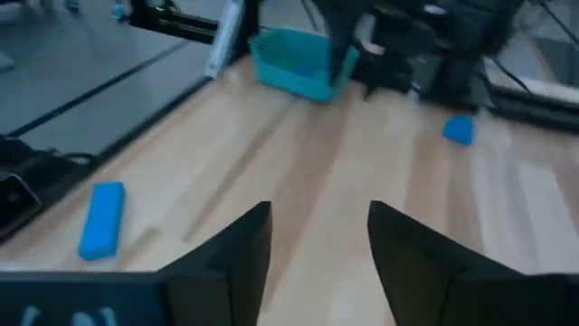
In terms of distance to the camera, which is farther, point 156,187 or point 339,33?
point 156,187

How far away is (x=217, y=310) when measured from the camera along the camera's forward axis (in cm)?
5.1

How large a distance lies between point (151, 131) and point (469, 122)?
0.424m

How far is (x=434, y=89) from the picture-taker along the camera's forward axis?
45.5 cm

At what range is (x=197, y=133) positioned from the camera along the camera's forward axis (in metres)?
0.373

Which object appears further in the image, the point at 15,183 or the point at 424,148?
the point at 424,148

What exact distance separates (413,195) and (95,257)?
1.027ft

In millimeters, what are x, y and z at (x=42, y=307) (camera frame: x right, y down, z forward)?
(-30, 17, 35)

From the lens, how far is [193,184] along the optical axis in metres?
0.313

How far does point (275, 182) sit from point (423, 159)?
0.191m

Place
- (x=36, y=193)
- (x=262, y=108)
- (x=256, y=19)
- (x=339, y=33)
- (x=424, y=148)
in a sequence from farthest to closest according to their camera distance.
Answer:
(x=256, y=19) → (x=262, y=108) → (x=424, y=148) → (x=36, y=193) → (x=339, y=33)

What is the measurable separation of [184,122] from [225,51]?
17.2cm

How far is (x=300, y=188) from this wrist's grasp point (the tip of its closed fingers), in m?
0.208

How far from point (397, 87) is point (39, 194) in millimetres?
489

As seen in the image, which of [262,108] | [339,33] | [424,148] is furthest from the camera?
[262,108]

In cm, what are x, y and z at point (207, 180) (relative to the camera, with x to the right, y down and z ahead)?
(-9.4, 1.7, 31.7)

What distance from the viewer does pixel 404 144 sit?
0.386m

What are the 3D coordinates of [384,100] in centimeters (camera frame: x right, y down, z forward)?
(14.3, -10.1, 46.3)

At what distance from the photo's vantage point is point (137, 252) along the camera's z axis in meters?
0.253

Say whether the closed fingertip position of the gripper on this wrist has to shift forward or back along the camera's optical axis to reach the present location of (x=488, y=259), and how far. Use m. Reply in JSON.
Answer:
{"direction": "back", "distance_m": 0.045}

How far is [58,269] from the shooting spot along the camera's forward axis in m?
0.237

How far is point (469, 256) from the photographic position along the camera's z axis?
65 millimetres

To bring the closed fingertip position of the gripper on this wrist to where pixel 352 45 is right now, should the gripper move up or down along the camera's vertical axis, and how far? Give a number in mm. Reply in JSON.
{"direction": "up", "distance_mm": 124}

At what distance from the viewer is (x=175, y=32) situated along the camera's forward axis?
0.594 m

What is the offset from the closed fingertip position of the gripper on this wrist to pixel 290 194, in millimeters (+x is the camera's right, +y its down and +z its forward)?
(-14, 13, 202)

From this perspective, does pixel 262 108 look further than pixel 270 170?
Yes

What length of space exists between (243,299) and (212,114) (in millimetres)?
367
